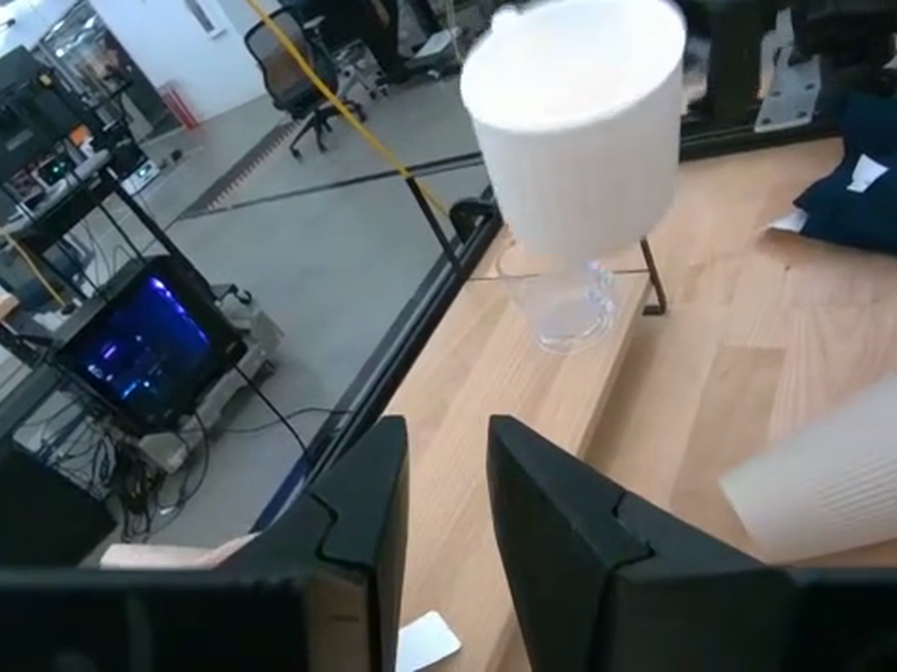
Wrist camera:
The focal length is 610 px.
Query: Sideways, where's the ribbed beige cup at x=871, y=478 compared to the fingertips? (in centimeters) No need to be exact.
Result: Right by 23 centimeters.
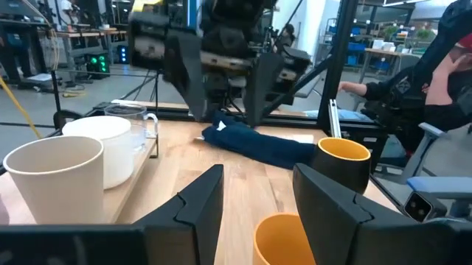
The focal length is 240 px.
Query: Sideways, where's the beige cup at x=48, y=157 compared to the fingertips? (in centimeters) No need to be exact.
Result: Left by 22 centimeters.
